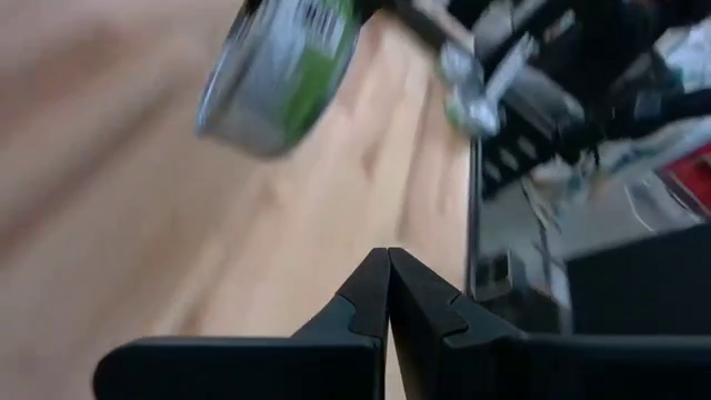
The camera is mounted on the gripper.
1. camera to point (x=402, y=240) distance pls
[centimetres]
approximately 35.3 centimetres
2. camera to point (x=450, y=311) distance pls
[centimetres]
approximately 6.6 centimetres
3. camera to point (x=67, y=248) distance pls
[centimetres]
approximately 19.8 centimetres
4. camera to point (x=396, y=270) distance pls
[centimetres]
approximately 8.7 centimetres
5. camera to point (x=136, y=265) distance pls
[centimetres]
approximately 21.3 centimetres
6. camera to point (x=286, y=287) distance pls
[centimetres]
approximately 26.1 centimetres
